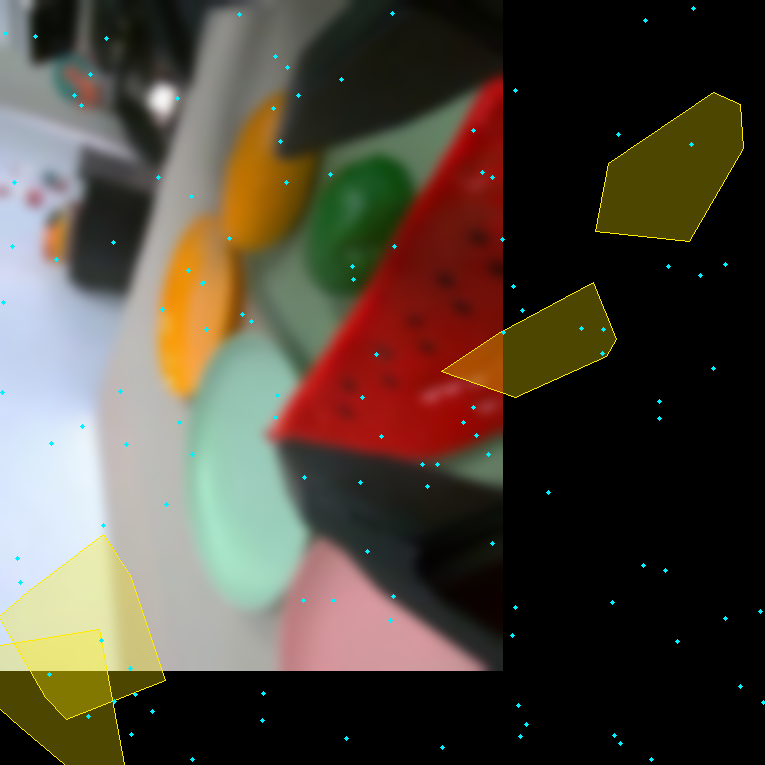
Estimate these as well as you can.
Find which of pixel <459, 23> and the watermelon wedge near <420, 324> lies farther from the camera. the watermelon wedge near <420, 324>
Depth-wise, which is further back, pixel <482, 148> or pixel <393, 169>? pixel <393, 169>
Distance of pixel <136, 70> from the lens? 0.273 m
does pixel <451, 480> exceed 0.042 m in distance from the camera yes
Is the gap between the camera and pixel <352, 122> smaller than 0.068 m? no
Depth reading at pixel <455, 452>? 0.168 m
